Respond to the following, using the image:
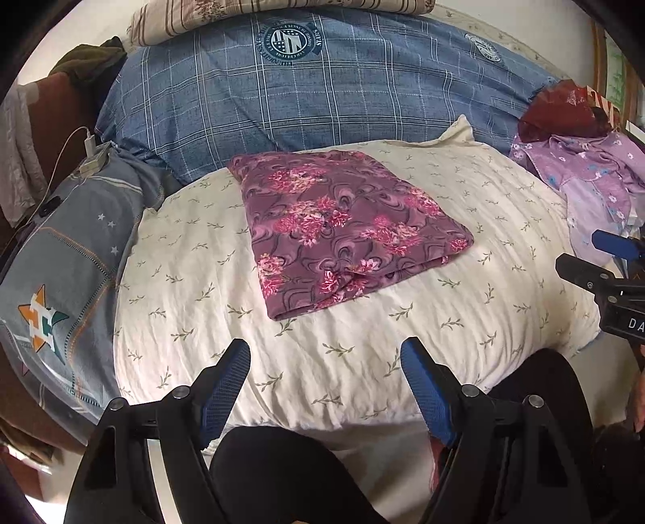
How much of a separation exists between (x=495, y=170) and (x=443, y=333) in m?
0.32

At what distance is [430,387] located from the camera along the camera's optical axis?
73 mm

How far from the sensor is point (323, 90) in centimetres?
40.6

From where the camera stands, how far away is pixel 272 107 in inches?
16.21

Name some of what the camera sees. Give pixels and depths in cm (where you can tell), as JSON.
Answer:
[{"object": "purple floral garment", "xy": [343, 229]}, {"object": "cream leaf-print quilt", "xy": [363, 362]}, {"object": "grey pillowcase", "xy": [60, 262]}, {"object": "blue plaid duvet", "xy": [322, 100], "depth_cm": 41.4}]

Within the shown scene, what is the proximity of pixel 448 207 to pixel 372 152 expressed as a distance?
0.16m

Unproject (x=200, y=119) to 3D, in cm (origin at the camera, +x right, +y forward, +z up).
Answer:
(-25.4, 40.1, 31.8)

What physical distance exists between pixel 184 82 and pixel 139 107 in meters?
0.13

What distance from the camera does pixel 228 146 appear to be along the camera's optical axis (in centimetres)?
43.7

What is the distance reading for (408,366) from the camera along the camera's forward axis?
0.10 m

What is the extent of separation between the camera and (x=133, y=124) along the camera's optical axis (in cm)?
37.0

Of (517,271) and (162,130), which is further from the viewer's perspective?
(162,130)

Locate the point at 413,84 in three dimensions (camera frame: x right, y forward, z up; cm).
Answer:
(19.4, 39.3, 40.0)

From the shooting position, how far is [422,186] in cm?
26.3

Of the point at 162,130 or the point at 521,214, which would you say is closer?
the point at 521,214

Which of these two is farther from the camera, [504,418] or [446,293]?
[446,293]

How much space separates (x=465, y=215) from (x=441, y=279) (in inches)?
3.99

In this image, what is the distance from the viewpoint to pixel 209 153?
43.8 cm
